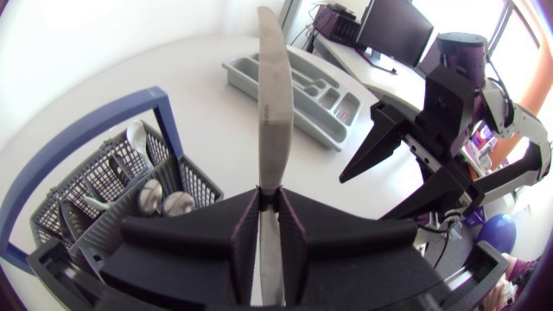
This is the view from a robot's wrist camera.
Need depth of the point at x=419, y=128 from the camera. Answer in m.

It's about 0.145 m away.

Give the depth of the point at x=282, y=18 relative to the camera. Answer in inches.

Close to 29.8 in.

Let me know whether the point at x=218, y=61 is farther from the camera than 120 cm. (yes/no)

no

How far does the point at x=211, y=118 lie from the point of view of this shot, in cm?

The point at x=211, y=118 sits about 40.5 cm away.

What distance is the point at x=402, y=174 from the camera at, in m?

About 0.458 m.

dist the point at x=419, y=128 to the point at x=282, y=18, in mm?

approx 818 mm

